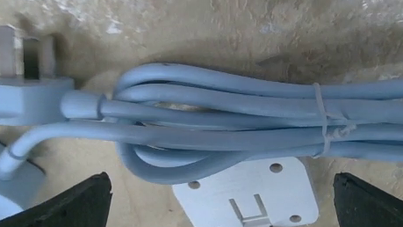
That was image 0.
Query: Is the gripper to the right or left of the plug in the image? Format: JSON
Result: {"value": "right"}
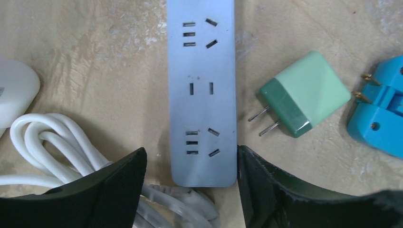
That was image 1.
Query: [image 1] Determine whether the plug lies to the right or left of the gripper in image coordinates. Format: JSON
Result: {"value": "right"}
